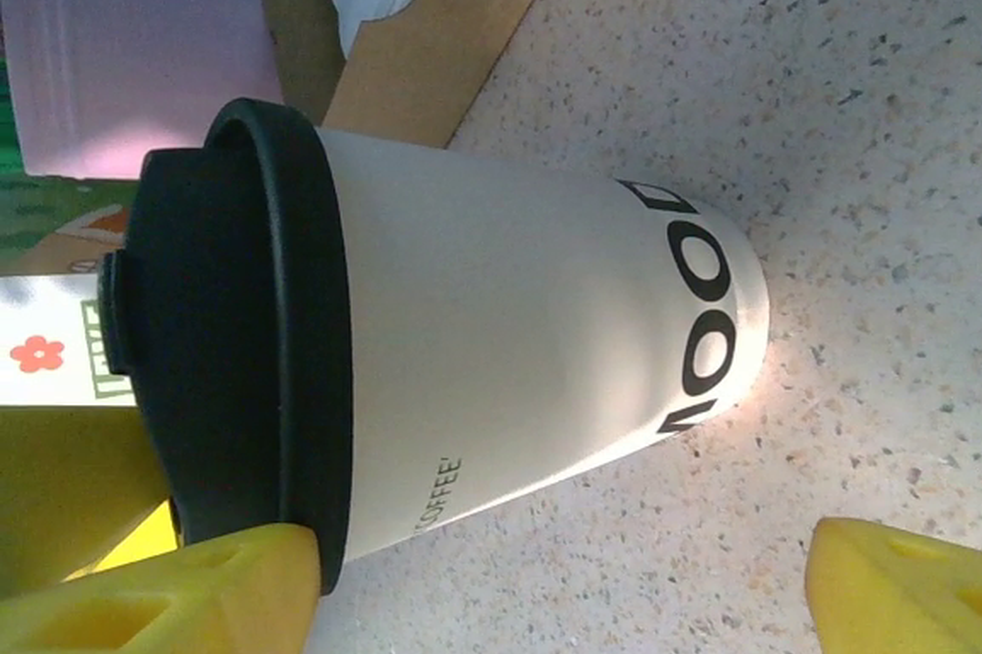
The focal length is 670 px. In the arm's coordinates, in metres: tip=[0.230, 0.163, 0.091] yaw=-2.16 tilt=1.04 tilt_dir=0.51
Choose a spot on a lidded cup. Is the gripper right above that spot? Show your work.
Lidded cup: pixel (511, 372)
Spot straight below the gripper: (883, 460)
Gap right in the picture ≈ -0.014 m
Gap up in the picture ≈ 0.024 m
Picture right, in the arm's axes = (cos(yaw), sin(yaw)) = (cos(-2.16), sin(-2.16)) = (-0.556, -0.831)
Picture up, in the arm's axes = (-sin(yaw), cos(yaw)) = (0.831, -0.556)
Move = gap right × picture right + gap up × picture up = -0.014 × (-0.556, -0.831) + 0.024 × (0.831, -0.556) = (0.028, -0.002) m
Goal = tip + move = (0.230, 0.163) + (0.028, -0.002) = (0.258, 0.161) m
Length of the move = √(0.028² + (-0.002)²) = 0.028 m
Lined up (within 0.02 m)? 0.028 ≥ 0.02, so no
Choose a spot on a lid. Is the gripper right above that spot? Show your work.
Lid: pixel (239, 338)
Spot straight below the gripper: (883, 460)
Gap right in the picture ≈ -0.022 m
Gap up in the picture ≈ 0.031 m
Picture right, in the arm's axes = (cos(yaw), sin(yaw)) = (cos(-2.16), sin(-2.16)) = (-0.556, -0.831)
Picture up, in the arm's axes = (-sin(yaw), cos(yaw)) = (0.831, -0.556)
Move = gap right × picture right + gap up × picture up = -0.022 × (-0.556, -0.831) + 0.031 × (0.831, -0.556) = (0.038, 0.001) m
Goal = tip + move = (0.230, 0.163) + (0.038, 0.001) = (0.268, 0.164) m
Length of the move = √(0.038² + 0.001²) = 0.038 m
Lined up (within 0.02 m)? 0.038 ≥ 0.02, so no
